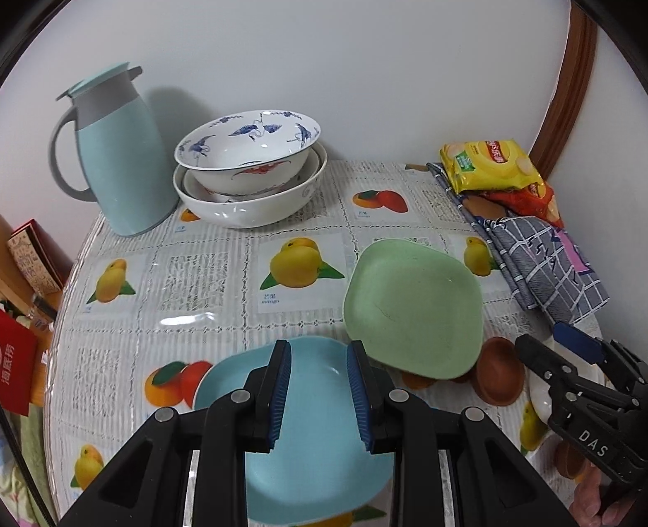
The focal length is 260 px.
The distance between the lens and pixel x=481, y=262 is 12 inches.
Checking pixel x=383, y=329 against pixel x=343, y=500, the farther from the camera turns out to be pixel x=383, y=329.
From where the picture was taken, pixel x=145, y=250 is about 11 inches away.
Pixel x=246, y=137 is at a depth of 13 inches.
The 3D distance between pixel x=343, y=500 and pixel x=533, y=232 comes to 17 inches.
